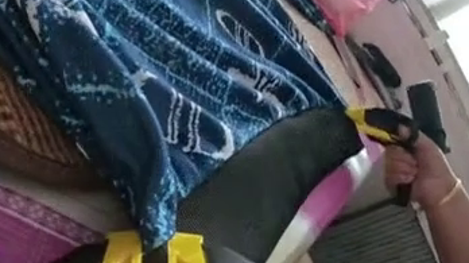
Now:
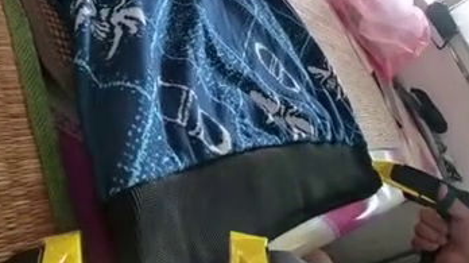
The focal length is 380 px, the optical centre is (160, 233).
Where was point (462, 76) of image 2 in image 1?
[416, 29]
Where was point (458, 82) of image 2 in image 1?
[412, 36]
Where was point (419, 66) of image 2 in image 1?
[372, 21]
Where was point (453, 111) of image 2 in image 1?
[407, 65]
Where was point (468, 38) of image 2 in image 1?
out of view
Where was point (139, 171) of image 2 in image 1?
moved
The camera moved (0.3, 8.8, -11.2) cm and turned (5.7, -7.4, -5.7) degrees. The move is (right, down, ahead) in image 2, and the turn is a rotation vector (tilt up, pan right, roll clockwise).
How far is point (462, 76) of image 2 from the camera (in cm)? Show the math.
Same point in image 1: (416, 29)
Lens distortion: too large to triangulate
Estimated depth ≈ 172.2 cm
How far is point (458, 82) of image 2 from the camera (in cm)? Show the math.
Same point in image 1: (412, 36)
Lens distortion: too large to triangulate
Estimated depth ≈ 174.5 cm
